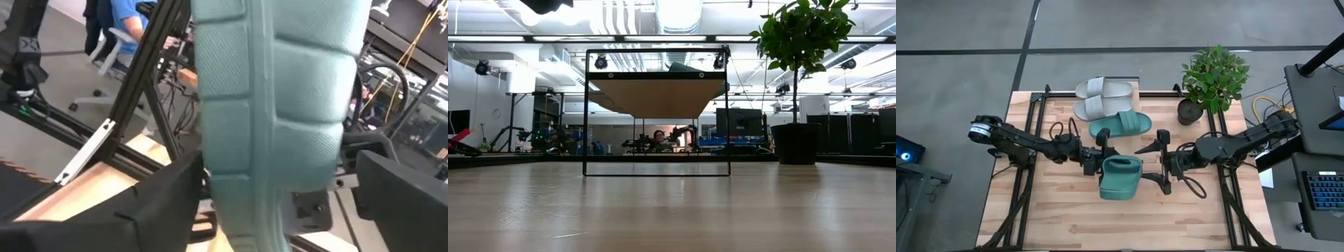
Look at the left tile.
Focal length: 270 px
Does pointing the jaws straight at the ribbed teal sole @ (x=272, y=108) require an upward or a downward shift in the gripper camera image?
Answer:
Go up to aim at the ribbed teal sole @ (x=272, y=108).
